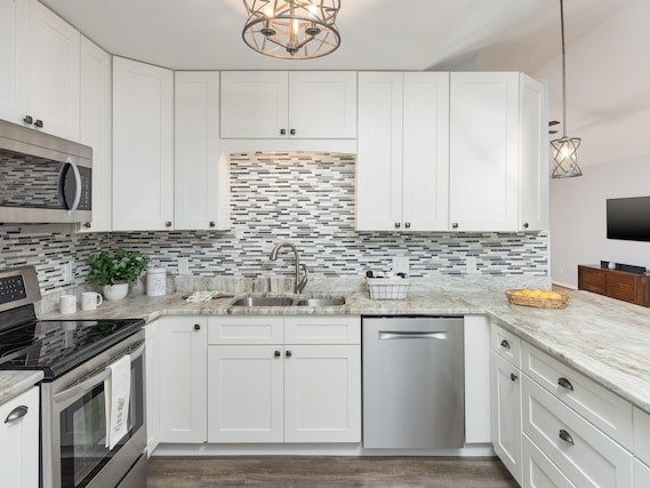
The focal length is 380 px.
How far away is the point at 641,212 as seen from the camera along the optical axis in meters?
5.52

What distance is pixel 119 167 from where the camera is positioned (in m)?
2.38

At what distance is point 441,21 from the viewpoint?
2.06 meters

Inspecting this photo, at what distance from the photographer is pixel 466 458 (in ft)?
7.46

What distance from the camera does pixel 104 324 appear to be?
1.90m

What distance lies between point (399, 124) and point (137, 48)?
1699 millimetres

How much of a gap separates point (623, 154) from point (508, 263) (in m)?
4.52

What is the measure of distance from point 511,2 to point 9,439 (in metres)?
2.83

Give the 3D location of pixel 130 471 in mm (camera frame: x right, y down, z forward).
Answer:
(-942, 1104, 1831)

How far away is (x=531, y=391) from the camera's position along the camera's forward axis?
1.73 meters

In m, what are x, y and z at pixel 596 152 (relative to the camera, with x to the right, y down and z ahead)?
(4.38, -1.47, 6.01)

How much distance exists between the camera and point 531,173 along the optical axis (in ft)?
8.41

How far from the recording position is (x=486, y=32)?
88.8 inches

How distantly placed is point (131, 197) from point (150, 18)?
3.40 feet

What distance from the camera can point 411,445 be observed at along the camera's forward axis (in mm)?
2201

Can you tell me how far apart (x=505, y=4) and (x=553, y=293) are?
1.64 metres

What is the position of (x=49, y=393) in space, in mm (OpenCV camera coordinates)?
(-969, 527, 1330)

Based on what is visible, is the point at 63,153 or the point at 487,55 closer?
the point at 63,153

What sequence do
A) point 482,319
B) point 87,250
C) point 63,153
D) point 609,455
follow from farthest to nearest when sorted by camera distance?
point 87,250, point 482,319, point 63,153, point 609,455

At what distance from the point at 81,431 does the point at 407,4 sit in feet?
7.94

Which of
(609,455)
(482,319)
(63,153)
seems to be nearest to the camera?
(609,455)
